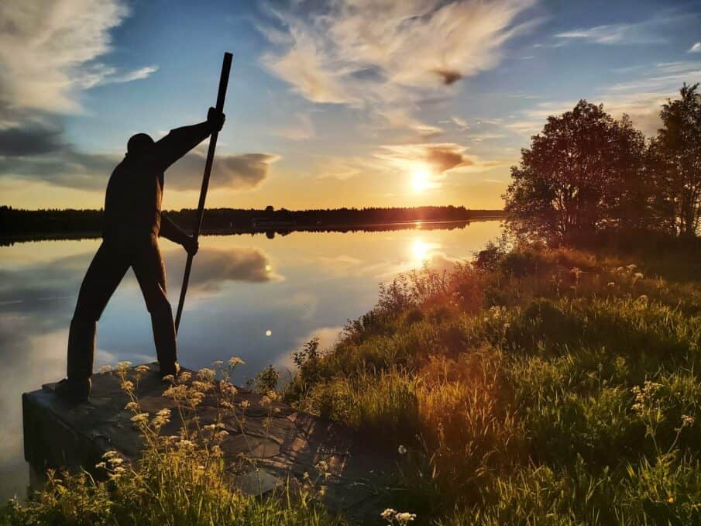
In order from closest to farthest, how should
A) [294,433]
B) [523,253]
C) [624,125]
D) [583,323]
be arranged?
[294,433], [583,323], [523,253], [624,125]

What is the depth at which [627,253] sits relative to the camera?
16688 mm

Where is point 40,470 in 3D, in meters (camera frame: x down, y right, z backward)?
(2.38, -3.55, -5.41)

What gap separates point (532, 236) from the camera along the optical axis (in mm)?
28797

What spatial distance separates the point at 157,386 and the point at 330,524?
3.62 m

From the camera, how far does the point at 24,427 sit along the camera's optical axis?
18.6 feet

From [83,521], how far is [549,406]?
12.6ft

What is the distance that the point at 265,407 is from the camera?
5.15 m

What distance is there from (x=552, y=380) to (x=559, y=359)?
71cm

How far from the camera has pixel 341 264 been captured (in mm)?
34438

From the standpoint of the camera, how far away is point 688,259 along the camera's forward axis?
49.0 ft

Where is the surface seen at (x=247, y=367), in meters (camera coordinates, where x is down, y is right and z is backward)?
(2.67, -2.63, -12.04)

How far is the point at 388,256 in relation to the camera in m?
39.7

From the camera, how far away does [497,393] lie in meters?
4.75

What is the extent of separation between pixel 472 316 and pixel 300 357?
3.71 metres

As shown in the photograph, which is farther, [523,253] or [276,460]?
[523,253]

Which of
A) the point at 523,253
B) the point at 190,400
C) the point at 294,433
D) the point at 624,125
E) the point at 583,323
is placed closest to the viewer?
the point at 190,400

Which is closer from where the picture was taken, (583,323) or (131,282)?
(583,323)

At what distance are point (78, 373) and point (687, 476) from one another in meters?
5.74

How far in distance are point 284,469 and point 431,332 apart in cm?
505

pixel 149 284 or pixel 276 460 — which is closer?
pixel 276 460

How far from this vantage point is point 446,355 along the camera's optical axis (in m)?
7.08

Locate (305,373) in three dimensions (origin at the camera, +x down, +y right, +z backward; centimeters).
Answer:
(218, -89, -934)
